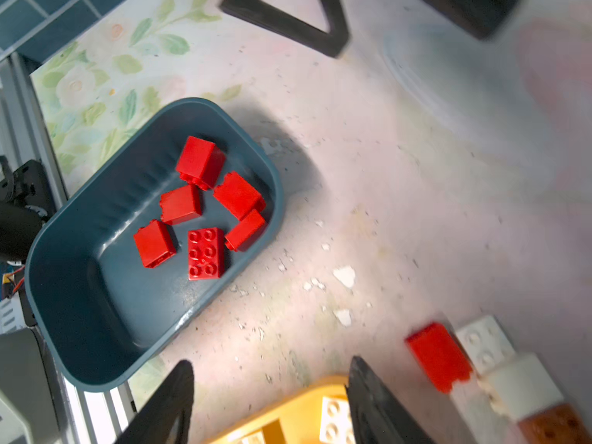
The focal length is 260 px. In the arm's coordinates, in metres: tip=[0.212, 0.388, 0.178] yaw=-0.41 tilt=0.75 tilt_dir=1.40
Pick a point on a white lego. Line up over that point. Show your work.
White lego: at (482, 338)
Where the gripper would land: (299, 322)
Error right in the image: about 0.149 m
Error up in the image: about -0.009 m
Image right, in the arm's axes = (cos(yaw), sin(yaw)) = (cos(-0.41), sin(-0.41)) = (0.917, -0.399)
Image up, in the arm's axes = (-sin(yaw), cos(yaw)) = (0.399, 0.917)
Move = error right * image right + error up * image up = 0.149 * (0.917, -0.399) + (-0.009) * (0.399, 0.917) = (0.133, -0.068) m
Target = tip + move = (0.212, 0.388) + (0.133, -0.068) = (0.345, 0.320) m
Length of the move = sqrt(0.133^2 + (-0.068)^2) = 0.149 m
Lined up before the move (within 0.02 m)? 0.149 >= 0.02, so no
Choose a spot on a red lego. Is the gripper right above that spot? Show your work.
Red lego: at (443, 362)
Where the gripper would land: (299, 322)
Error right in the image: about 0.115 m
Error up in the image: about -0.025 m
Image right, in the arm's axes = (cos(yaw), sin(yaw)) = (cos(-0.41), sin(-0.41)) = (0.917, -0.399)
Image up, in the arm's axes = (-sin(yaw), cos(yaw)) = (0.399, 0.917)
Move = error right * image right + error up * image up = 0.115 * (0.917, -0.399) + (-0.025) * (0.399, 0.917) = (0.095, -0.069) m
Target = tip + move = (0.212, 0.388) + (0.095, -0.069) = (0.307, 0.319) m
Length of the move = sqrt(0.095^2 + (-0.069)^2) = 0.117 m
Lined up (within 0.02 m)? 0.117 >= 0.02, so no
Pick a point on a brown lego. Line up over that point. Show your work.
Brown lego: at (554, 427)
Where the gripper would land: (299, 322)
Error right in the image: about 0.179 m
Error up in the image: about -0.062 m
Image right, in the arm's axes = (cos(yaw), sin(yaw)) = (cos(-0.41), sin(-0.41)) = (0.917, -0.399)
Image up, in the arm's axes = (-sin(yaw), cos(yaw)) = (0.399, 0.917)
Move = error right * image right + error up * image up = 0.179 * (0.917, -0.399) + (-0.062) * (0.399, 0.917) = (0.139, -0.128) m
Target = tip + move = (0.212, 0.388) + (0.139, -0.128) = (0.351, 0.260) m
Length of the move = sqrt(0.139^2 + (-0.128)^2) = 0.189 m
Lined up before the move (within 0.02 m)? 0.189 >= 0.02, so no
